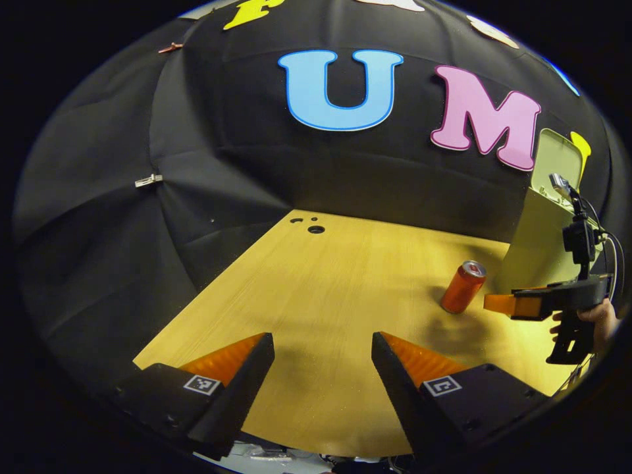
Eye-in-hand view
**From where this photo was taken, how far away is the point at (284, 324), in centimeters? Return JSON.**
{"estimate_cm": 34.1}

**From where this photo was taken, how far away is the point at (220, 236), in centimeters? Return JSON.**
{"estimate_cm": 76.8}

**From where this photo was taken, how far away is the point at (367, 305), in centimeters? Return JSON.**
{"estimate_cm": 38.7}

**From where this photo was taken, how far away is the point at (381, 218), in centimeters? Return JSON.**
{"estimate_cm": 68.0}

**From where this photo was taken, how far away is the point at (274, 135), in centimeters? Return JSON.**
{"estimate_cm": 56.6}

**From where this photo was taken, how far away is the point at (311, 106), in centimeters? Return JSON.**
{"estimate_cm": 47.8}

